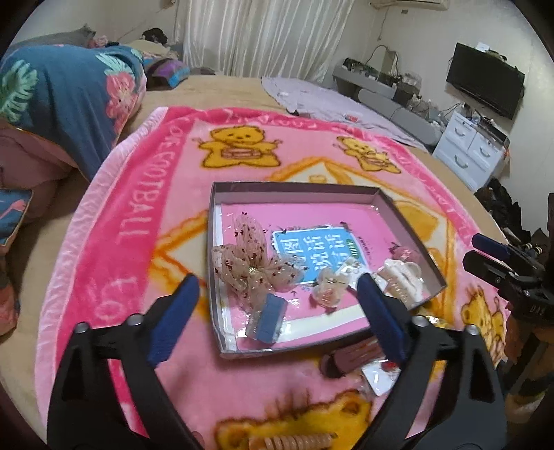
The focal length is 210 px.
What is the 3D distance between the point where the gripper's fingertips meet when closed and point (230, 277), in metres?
0.074

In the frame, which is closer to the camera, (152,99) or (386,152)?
(386,152)

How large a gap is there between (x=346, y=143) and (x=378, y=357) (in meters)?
0.590

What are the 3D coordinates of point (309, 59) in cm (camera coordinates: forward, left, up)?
(215.9, -43.1, 207.7)

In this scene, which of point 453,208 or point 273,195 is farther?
point 453,208

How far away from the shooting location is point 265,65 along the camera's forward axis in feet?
6.901

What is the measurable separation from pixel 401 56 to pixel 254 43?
70.40 inches

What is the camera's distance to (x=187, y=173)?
0.354 metres

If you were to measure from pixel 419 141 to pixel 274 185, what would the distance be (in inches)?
71.24

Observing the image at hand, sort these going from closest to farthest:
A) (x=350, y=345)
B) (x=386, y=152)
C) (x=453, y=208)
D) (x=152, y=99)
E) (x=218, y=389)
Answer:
(x=218, y=389)
(x=350, y=345)
(x=453, y=208)
(x=386, y=152)
(x=152, y=99)

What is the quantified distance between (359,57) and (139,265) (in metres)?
3.413

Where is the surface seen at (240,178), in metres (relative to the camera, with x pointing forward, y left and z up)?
(0.369, 0.063, 0.075)

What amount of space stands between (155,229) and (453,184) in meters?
0.988

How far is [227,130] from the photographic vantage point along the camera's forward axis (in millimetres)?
505

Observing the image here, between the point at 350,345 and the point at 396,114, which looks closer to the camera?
the point at 350,345

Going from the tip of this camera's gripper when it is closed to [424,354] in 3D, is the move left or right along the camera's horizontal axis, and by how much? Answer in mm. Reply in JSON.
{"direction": "right", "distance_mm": 50}

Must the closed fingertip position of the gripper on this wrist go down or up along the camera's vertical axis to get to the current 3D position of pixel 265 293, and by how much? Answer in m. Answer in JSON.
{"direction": "down", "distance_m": 0.034}

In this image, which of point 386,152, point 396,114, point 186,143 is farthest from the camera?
point 396,114

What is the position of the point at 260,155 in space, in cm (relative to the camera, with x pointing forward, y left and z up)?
(43.9, 3.3, 13.8)

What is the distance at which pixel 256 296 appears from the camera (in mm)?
193

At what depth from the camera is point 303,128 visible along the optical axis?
607mm

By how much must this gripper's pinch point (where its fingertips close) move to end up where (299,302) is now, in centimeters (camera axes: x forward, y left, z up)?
(9.2, -2.6, -5.5)

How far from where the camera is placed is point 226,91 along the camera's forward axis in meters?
0.877

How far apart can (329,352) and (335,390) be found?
43 mm

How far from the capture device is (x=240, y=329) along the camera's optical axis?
18.9 centimetres

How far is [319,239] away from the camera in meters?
0.292

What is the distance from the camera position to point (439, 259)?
0.314 metres
